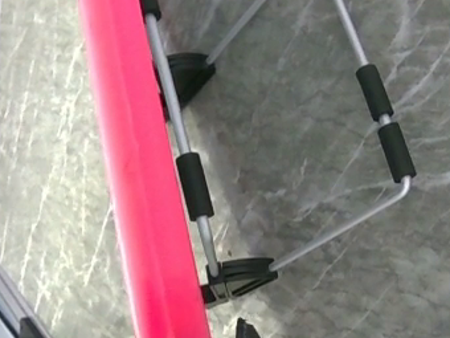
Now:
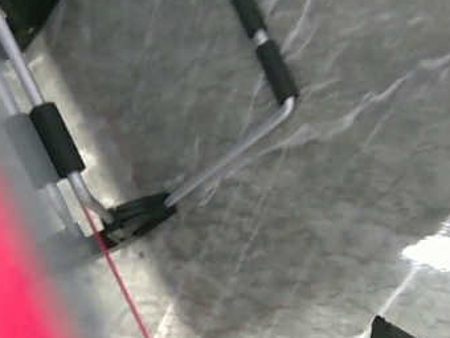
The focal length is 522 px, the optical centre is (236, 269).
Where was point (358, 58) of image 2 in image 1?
out of view
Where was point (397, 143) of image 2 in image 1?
out of view
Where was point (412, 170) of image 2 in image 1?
out of view
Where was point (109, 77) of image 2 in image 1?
[237, 89]
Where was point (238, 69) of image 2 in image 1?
[357, 108]
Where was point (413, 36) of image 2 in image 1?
out of view
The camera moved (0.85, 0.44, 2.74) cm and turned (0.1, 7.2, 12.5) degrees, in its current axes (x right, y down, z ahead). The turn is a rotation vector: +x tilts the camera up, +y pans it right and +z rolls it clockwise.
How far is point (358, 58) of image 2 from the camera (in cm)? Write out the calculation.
Match in image 1: out of view, so can't triangulate
Depth by eye: about 21.0 cm
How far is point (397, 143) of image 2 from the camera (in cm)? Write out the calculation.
Match in image 1: out of view, so can't triangulate
Depth by eye: about 20.9 cm
